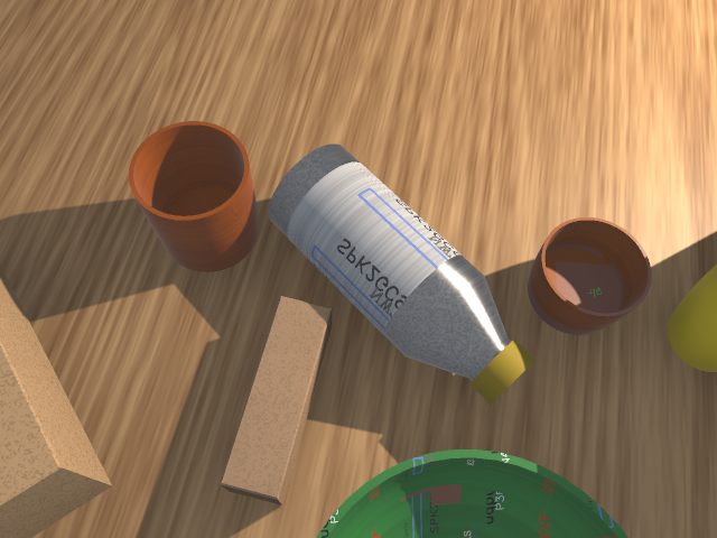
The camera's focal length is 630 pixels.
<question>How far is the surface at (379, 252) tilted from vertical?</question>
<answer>69°</answer>
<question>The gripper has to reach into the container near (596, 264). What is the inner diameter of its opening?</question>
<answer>2.0 inches</answer>
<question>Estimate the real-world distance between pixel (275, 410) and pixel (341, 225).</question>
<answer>3.5 inches</answer>
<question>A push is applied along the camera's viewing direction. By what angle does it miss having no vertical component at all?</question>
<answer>65°</answer>
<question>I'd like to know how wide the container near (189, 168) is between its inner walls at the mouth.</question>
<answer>2.0 inches</answer>
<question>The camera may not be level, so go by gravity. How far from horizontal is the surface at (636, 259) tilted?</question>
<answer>88°</answer>
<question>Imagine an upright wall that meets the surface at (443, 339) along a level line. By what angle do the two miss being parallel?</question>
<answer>41°</answer>
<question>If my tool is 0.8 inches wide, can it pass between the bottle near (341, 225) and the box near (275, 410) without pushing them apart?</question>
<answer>no</answer>
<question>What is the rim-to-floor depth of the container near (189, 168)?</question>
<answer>2.1 inches</answer>
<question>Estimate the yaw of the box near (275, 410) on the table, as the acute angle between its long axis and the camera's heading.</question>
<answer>9°</answer>
